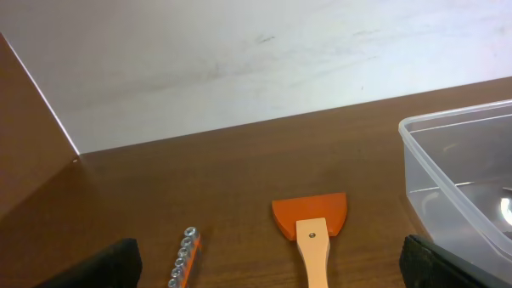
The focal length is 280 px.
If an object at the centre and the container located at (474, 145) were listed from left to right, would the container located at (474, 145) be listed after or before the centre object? after
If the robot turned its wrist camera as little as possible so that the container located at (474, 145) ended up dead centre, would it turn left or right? right
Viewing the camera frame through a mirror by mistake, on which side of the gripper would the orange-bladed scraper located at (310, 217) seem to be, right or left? left
